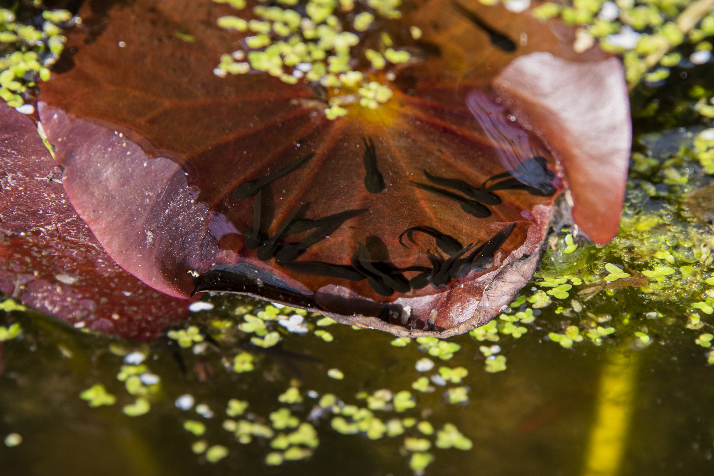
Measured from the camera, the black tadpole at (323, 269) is thirteen centimetres away.
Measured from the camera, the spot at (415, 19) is ten centimetres away.
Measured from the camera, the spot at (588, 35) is nine centimetres away.
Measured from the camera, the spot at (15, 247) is fourteen centimetres away.
